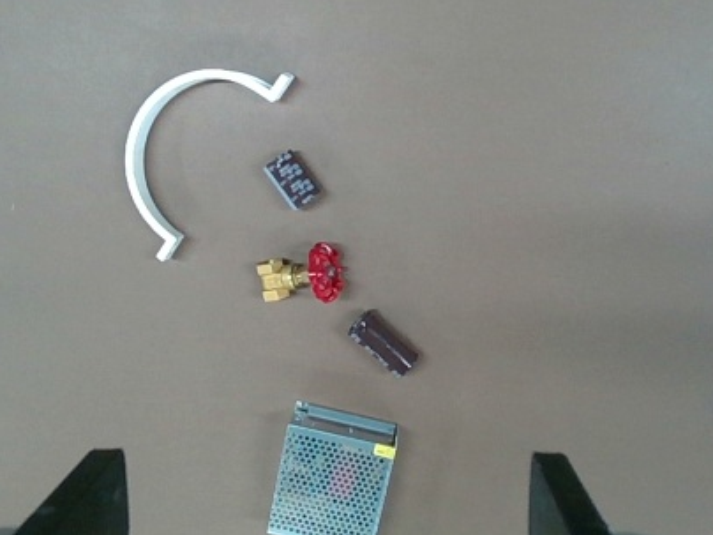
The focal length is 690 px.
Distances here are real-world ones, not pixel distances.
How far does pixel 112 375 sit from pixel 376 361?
25.4 centimetres

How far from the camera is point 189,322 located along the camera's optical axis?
2.121 feet

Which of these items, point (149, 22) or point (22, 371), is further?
point (22, 371)

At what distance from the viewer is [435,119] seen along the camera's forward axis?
0.591m

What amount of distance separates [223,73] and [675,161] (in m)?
0.396

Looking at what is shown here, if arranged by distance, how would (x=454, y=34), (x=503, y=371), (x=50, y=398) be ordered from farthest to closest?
(x=50, y=398) → (x=503, y=371) → (x=454, y=34)

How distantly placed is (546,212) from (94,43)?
16.87 inches

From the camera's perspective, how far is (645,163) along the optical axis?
1.912 ft

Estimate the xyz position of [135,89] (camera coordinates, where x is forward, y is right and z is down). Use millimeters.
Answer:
(607, -198, -160)

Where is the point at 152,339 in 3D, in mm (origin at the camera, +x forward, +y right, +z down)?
(653, -192, 68)

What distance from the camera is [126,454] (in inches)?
26.69

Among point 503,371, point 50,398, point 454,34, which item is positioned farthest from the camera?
point 50,398

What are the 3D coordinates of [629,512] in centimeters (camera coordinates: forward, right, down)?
(64.6, 25.6, 23.0)

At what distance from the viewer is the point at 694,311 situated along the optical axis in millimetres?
604

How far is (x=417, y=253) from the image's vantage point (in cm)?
61.5

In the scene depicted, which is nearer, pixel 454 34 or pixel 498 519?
pixel 454 34

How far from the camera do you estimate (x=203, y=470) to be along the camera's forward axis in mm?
674

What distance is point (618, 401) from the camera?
62.6 centimetres

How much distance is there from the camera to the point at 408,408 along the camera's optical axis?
2.115 feet

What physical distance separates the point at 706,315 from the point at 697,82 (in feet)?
0.672

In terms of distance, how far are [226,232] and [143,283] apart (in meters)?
0.094

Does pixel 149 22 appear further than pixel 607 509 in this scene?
No

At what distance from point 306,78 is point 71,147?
0.225m
